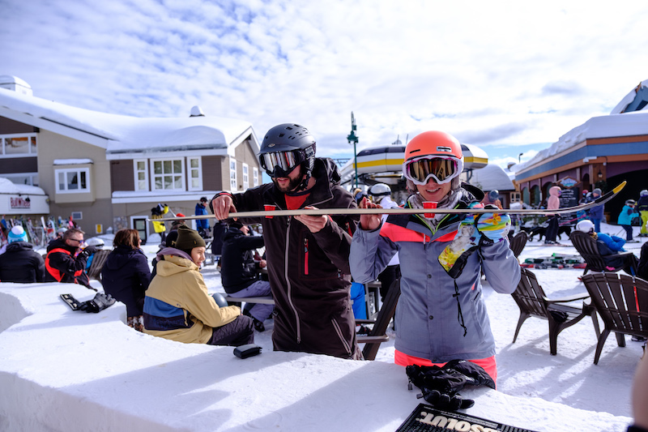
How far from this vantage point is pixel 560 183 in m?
22.0

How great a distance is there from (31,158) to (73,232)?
22.5m

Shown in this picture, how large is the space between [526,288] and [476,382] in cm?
393

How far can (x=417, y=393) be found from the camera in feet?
4.94

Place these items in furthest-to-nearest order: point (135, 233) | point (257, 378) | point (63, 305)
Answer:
point (135, 233) → point (63, 305) → point (257, 378)

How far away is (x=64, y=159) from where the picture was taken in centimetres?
2295

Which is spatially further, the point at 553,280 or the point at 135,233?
the point at 553,280

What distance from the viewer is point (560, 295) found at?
7.00m

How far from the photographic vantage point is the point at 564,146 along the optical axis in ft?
73.0

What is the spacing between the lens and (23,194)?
2136cm

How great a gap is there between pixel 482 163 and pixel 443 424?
2157 cm

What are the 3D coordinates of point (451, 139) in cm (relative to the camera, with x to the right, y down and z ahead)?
(68, -41, 202)

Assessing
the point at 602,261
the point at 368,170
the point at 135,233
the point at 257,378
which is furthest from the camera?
the point at 368,170

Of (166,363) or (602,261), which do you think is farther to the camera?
(602,261)

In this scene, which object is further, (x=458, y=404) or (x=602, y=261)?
(x=602, y=261)

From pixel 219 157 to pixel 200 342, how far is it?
19538 mm

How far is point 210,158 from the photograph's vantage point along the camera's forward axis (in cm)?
2177

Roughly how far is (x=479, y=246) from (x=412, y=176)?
50 cm

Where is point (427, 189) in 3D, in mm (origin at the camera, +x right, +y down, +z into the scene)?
(533, -138, 1968)

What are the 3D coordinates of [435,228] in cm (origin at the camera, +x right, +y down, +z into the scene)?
(54, 6, 187)

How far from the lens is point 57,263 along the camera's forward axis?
6.03m

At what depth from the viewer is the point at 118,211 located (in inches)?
869

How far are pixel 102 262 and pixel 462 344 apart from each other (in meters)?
8.35
